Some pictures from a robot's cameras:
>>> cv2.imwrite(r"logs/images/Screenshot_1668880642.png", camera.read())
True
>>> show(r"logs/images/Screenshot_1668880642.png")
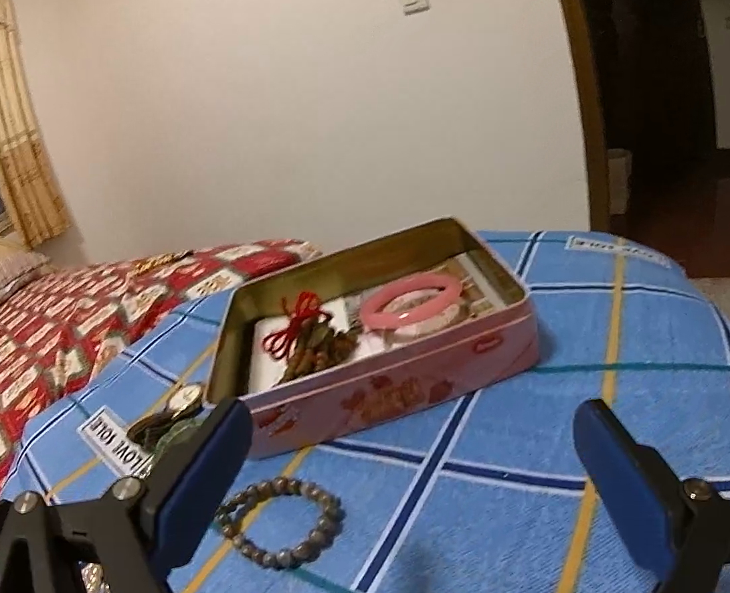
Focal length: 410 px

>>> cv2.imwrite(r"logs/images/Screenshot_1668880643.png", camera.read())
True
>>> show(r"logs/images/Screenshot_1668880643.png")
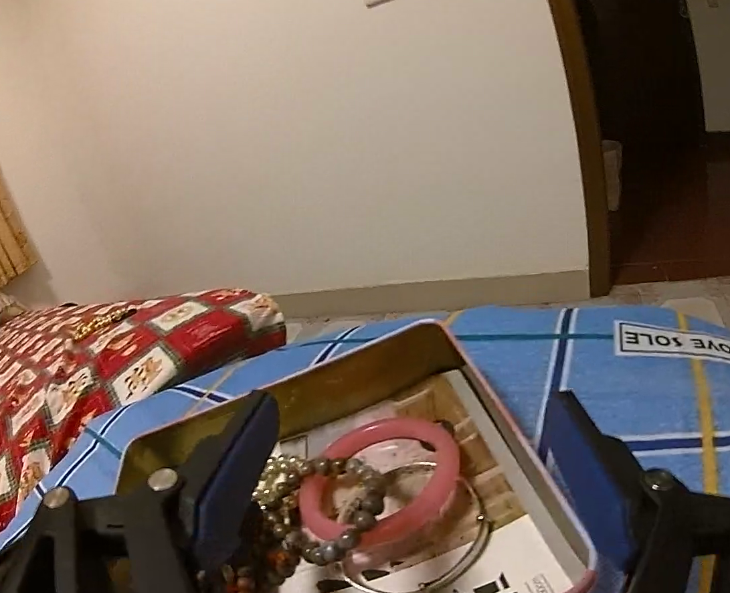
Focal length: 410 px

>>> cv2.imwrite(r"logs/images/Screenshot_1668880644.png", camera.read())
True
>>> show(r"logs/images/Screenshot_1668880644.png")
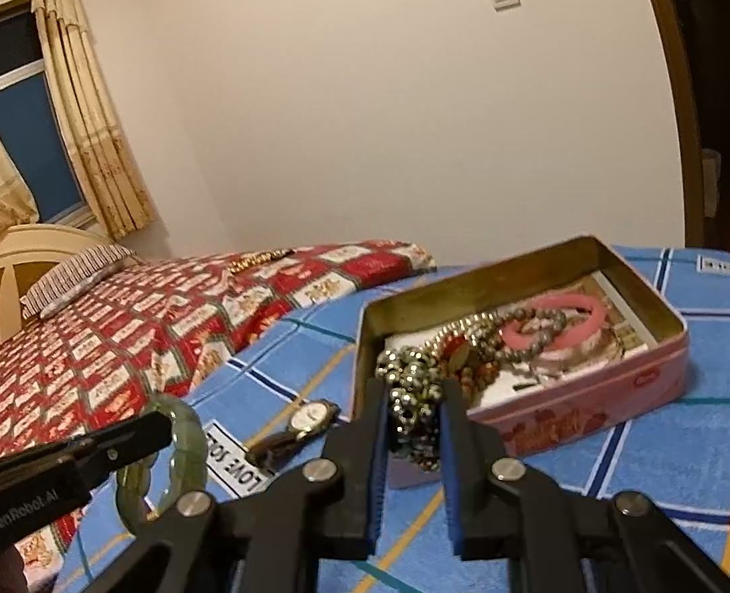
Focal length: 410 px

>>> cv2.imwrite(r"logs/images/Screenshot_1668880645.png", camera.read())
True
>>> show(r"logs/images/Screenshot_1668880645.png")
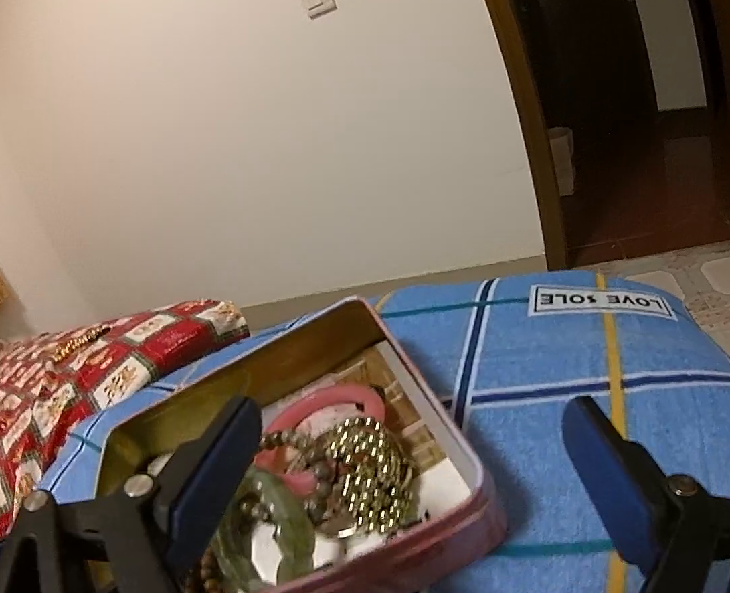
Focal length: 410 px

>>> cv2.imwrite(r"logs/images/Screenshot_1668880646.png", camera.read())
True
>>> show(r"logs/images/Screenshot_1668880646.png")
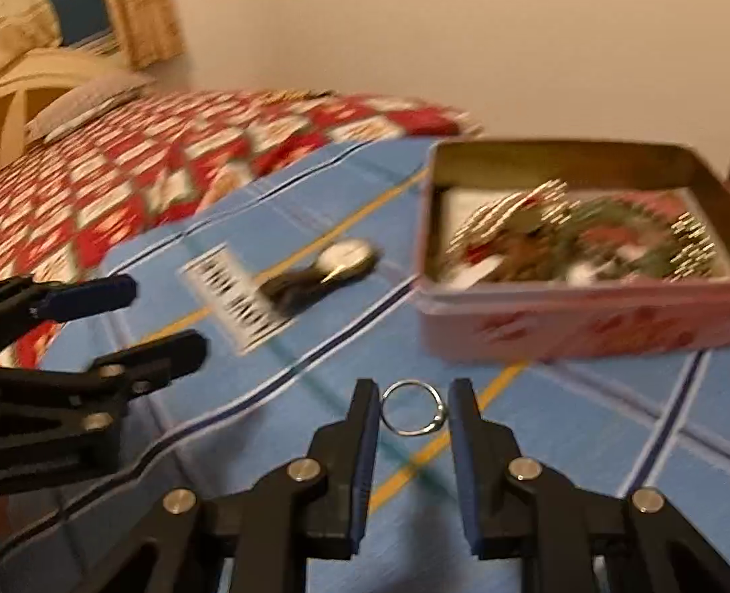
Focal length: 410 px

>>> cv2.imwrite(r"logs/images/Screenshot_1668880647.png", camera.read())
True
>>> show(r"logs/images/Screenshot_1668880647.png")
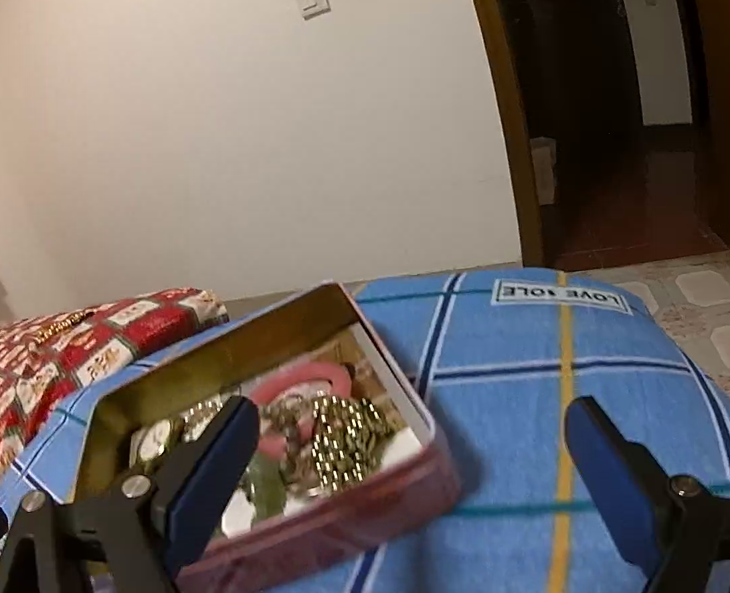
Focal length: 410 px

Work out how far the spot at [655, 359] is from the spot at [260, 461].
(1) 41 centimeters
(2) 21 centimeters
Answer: (2)
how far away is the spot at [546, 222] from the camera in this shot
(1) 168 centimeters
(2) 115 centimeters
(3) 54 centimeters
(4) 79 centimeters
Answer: (1)
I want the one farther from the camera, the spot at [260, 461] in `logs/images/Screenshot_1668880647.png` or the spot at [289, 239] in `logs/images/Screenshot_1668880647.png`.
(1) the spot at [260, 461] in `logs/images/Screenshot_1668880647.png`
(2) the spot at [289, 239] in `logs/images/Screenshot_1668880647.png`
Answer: (2)
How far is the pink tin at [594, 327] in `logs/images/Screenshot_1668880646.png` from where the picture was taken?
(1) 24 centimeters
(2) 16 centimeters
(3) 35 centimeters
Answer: (2)
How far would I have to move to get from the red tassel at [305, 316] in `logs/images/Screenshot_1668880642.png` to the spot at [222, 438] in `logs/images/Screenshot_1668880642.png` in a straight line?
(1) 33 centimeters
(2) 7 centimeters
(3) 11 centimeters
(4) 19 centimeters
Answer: (4)
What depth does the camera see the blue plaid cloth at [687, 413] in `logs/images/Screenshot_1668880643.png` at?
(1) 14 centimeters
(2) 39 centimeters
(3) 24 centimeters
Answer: (1)
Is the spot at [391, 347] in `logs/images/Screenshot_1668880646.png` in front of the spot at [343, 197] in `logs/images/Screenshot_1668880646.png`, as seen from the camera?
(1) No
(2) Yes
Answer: (2)
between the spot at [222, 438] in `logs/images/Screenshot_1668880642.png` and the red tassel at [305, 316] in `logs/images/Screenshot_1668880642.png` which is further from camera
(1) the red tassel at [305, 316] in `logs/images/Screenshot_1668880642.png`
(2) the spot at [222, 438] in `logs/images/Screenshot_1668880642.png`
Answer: (1)
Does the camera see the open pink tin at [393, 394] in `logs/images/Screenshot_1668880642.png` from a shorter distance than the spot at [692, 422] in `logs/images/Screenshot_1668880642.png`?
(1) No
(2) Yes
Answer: (1)
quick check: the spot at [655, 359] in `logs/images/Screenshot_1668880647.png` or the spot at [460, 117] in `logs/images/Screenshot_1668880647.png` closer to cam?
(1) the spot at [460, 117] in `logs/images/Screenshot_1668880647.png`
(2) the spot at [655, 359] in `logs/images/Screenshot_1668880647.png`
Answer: (2)
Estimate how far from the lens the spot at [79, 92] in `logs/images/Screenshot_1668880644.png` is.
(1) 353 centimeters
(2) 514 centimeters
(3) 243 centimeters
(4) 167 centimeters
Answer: (4)
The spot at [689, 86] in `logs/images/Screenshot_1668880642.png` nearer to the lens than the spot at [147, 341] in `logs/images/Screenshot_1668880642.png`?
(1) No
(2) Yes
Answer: (1)
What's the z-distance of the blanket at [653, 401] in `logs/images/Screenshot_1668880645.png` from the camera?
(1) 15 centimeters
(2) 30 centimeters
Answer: (1)
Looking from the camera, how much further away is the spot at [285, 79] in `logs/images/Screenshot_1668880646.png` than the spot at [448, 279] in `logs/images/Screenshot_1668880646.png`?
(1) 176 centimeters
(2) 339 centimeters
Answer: (1)
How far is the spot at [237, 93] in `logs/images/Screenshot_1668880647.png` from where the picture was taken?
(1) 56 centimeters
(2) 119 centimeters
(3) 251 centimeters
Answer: (2)
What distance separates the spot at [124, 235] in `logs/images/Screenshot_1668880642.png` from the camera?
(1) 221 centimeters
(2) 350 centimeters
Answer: (1)
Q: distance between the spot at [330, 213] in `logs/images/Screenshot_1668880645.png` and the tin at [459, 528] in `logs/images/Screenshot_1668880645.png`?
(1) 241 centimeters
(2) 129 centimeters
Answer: (2)
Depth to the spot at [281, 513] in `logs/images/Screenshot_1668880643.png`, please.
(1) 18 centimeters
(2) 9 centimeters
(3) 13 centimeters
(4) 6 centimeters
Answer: (1)
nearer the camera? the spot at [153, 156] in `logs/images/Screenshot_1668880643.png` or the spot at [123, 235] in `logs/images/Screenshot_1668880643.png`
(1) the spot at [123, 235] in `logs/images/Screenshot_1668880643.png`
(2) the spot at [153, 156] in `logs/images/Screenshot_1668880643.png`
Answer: (2)
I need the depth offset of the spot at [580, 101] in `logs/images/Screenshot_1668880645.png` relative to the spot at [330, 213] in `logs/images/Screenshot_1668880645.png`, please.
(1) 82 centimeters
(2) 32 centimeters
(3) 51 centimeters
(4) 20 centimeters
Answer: (1)
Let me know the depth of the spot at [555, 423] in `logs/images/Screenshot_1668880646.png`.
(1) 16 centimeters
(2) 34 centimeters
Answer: (1)
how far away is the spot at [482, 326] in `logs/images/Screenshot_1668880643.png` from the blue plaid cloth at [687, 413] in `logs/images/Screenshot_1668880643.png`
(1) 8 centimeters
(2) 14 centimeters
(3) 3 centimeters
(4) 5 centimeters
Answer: (2)
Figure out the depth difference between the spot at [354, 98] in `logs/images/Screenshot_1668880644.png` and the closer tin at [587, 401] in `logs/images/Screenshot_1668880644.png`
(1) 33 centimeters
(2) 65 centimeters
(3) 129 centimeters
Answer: (3)
